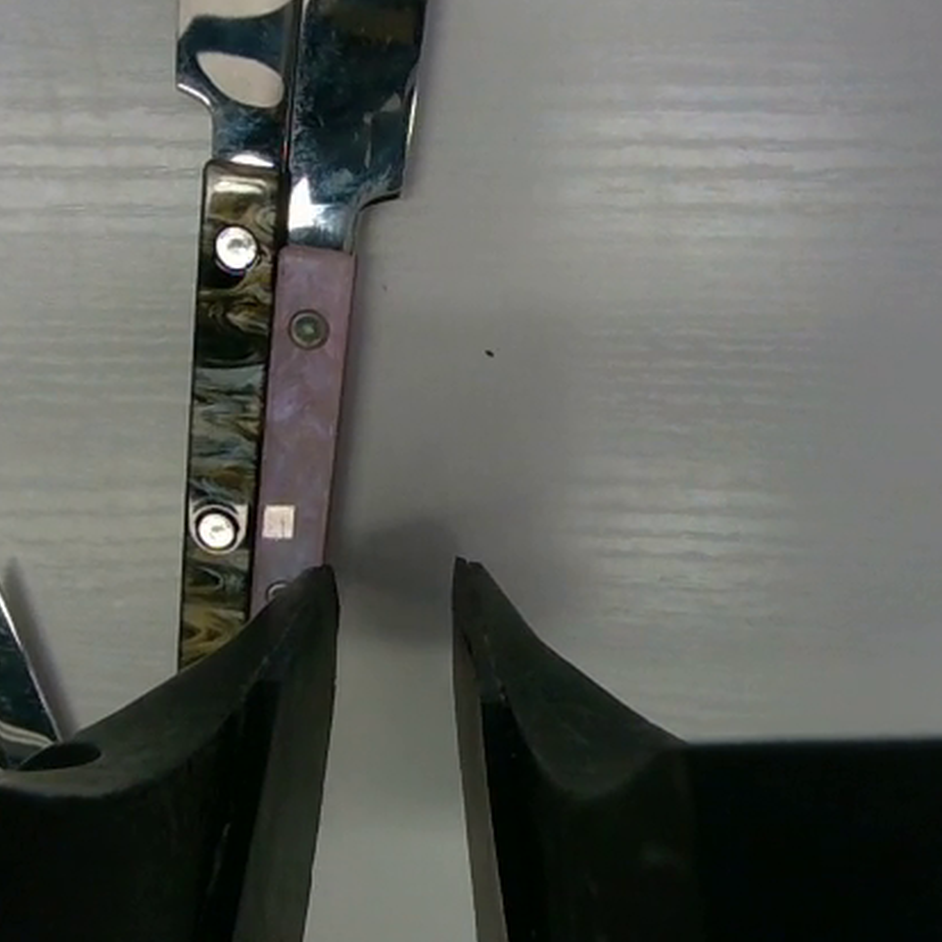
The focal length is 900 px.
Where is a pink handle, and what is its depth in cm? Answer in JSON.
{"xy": [317, 278], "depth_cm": 13.8}
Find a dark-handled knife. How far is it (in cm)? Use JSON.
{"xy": [301, 5], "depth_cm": 12.8}
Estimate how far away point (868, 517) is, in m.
0.154
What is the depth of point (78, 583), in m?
0.162
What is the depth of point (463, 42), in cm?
13.1
